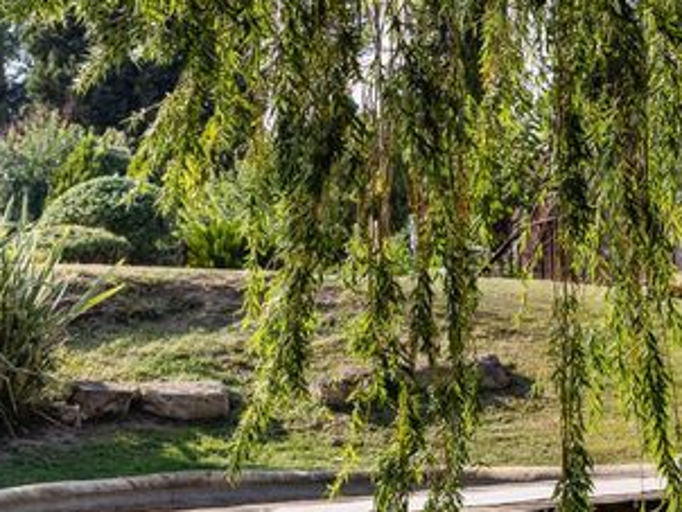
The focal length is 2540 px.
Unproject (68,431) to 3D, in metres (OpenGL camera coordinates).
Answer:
(-2.04, -1.32, -19.00)

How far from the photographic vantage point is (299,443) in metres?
19.6

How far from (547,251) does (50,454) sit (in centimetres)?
981

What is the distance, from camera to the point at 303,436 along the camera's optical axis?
19.8m

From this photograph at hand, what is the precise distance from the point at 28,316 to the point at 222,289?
4125 millimetres

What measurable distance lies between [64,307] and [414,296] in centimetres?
1440

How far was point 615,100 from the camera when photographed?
710 centimetres

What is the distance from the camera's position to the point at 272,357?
722 centimetres

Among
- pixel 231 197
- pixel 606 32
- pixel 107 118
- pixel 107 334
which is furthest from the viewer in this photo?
pixel 107 118

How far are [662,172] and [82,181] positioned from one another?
68.1 feet

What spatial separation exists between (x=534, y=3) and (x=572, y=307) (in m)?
0.90

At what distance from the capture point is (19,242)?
763 inches

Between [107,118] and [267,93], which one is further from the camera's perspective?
[107,118]

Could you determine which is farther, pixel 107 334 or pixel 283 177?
pixel 107 334

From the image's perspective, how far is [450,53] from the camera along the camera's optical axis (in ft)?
23.9

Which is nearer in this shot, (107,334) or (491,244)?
(491,244)

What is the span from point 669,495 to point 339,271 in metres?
1.26

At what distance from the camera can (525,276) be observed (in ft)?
25.7

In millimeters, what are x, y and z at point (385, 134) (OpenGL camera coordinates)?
(124, 343, -7173)

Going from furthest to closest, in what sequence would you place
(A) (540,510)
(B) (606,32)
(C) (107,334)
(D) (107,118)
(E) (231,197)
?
1. (D) (107,118)
2. (C) (107,334)
3. (A) (540,510)
4. (E) (231,197)
5. (B) (606,32)

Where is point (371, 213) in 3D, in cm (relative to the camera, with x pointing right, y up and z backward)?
(9, 12, -719)

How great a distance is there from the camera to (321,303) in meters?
22.0

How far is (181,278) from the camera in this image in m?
22.9
